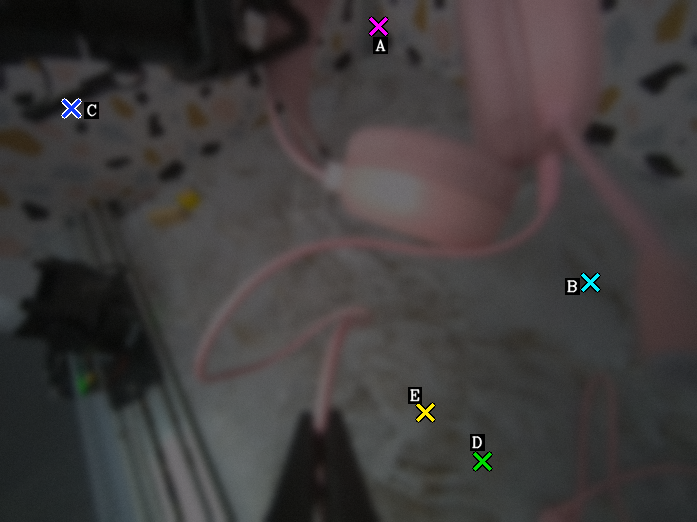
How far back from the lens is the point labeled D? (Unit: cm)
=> 32.7 centimetres
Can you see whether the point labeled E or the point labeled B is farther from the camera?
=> the point labeled B
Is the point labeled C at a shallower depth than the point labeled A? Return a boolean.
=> true
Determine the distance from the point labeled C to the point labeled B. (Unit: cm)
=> 82.9 centimetres
